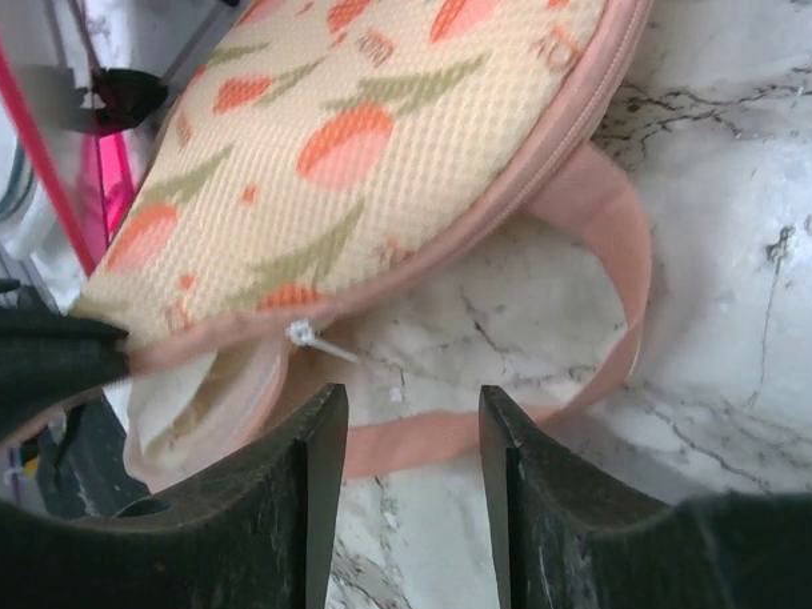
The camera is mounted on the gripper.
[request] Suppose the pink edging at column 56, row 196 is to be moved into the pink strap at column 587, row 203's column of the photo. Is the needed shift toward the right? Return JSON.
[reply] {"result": "yes"}
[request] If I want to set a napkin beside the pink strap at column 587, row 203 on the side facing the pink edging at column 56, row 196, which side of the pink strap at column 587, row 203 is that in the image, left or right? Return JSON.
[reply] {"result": "left"}
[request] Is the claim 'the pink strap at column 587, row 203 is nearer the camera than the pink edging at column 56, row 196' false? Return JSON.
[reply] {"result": "no"}
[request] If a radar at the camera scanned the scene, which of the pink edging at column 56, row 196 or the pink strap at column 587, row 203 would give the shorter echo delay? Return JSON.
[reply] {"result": "the pink strap"}
